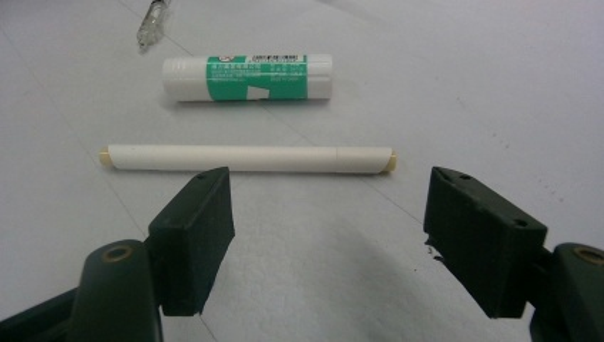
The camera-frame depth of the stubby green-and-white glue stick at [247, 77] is 17.5 centimetres.
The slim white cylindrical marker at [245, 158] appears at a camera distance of 15.4 centimetres.
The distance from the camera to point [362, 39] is 23.1 centimetres.
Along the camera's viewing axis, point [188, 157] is 15.5 centimetres out.
